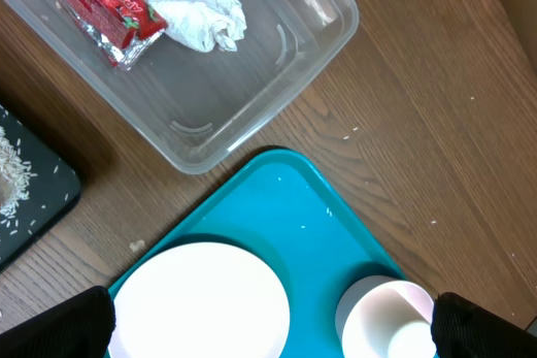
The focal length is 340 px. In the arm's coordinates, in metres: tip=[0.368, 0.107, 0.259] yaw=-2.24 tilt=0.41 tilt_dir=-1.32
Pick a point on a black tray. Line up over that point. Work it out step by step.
Black tray: at (54, 189)
Going straight down, the gripper lands at: (208, 185)
Gap right in the image ≈ -0.142 m
Gap up in the image ≈ 0.000 m
Image right, in the arm's axes = (cos(yaw), sin(yaw)) = (cos(-2.24), sin(-2.24)) = (-0.620, -0.784)
Image up, in the arm's axes = (-sin(yaw), cos(yaw)) = (0.784, -0.620)
Move = gap right × image right + gap up × image up = -0.142 × (-0.620, -0.784) + 0.000 × (0.784, -0.620) = (0.088, 0.111) m
Goal = tip + move = (0.368, 0.107) + (0.088, 0.111) = (0.456, 0.218) m
Length of the move = √(0.088² + 0.111²) = 0.142 m
Lined up already (within 0.02 m)? 0.142 ≥ 0.02, so no
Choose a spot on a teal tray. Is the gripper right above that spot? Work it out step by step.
Teal tray: at (276, 213)
Going straight down, the gripper lands at: (208, 185)
Gap right in the image ≈ 0.074 m
Gap up in the image ≈ -0.032 m
Image right, in the arm's axes = (cos(yaw), sin(yaw)) = (cos(-2.24), sin(-2.24)) = (-0.620, -0.784)
Image up, in the arm's axes = (-sin(yaw), cos(yaw)) = (0.784, -0.620)
Move = gap right × image right + gap up × image up = 0.074 × (-0.620, -0.784) + (-0.032) × (0.784, -0.620) = (-0.071, -0.038) m
Goal = tip + move = (0.368, 0.107) + (-0.071, -0.038) = (0.297, 0.069) m
Length of the move = √((-0.071)² + (-0.038)²) = 0.081 m
Lined up (within 0.02 m)? 0.081 ≥ 0.02, so no
